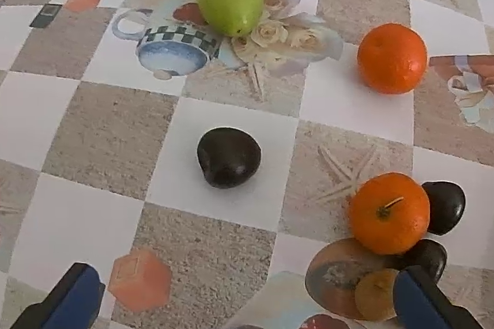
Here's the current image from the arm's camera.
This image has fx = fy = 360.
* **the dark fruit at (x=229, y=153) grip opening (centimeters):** 2.8
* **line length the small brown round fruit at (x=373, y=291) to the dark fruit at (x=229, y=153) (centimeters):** 8.8
